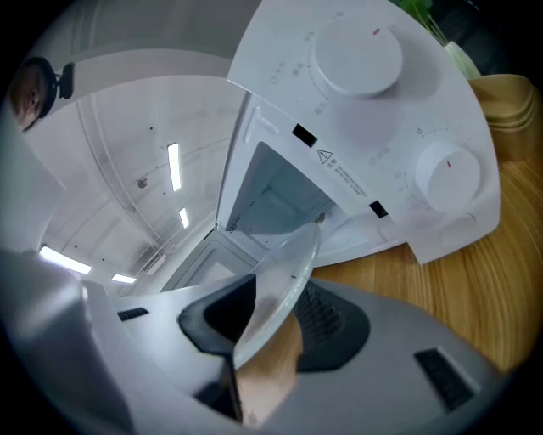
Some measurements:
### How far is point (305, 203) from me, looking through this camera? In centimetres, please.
It's 46.5 centimetres away.

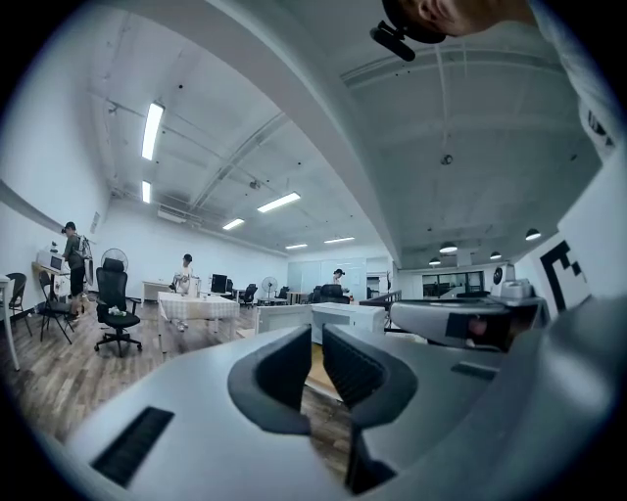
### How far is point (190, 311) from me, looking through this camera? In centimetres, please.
It's 157.1 centimetres away.

